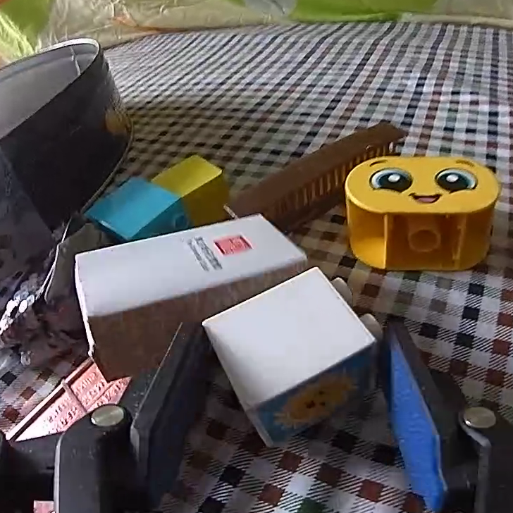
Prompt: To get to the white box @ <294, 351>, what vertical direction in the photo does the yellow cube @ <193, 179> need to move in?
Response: down

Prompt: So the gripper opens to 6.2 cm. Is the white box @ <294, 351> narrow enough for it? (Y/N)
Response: Y

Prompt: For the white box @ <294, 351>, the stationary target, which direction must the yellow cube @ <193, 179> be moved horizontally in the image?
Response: right

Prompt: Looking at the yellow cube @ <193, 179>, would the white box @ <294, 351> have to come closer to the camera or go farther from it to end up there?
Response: farther

